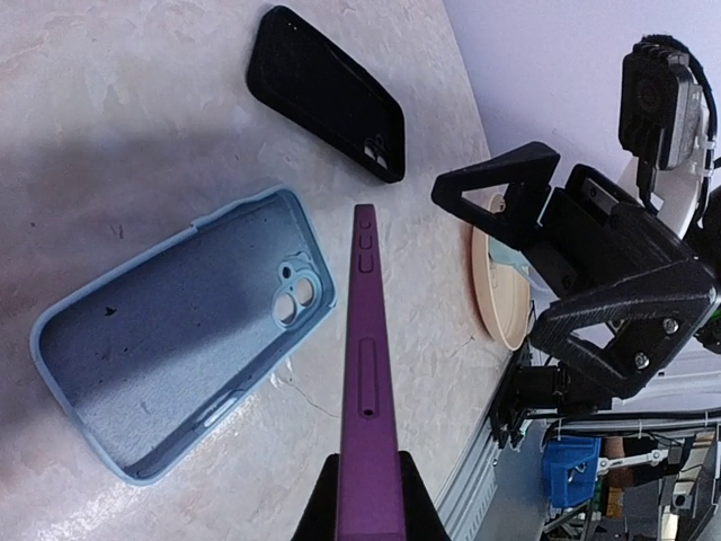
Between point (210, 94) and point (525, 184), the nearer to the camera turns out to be point (210, 94).
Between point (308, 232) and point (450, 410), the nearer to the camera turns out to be point (308, 232).
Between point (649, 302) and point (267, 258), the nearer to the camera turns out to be point (649, 302).
